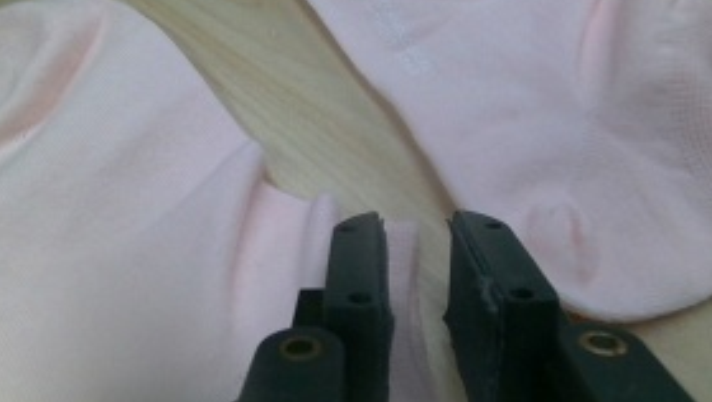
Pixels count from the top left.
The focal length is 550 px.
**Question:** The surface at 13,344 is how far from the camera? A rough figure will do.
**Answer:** Approximately 0.10 m.

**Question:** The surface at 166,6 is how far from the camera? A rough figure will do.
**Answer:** Approximately 0.17 m.

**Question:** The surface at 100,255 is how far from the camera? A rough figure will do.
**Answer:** Approximately 0.11 m.

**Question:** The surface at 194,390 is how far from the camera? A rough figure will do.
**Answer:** Approximately 0.09 m.

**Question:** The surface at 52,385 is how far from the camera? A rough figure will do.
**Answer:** Approximately 0.10 m.

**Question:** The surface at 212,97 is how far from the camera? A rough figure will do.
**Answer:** Approximately 0.15 m.

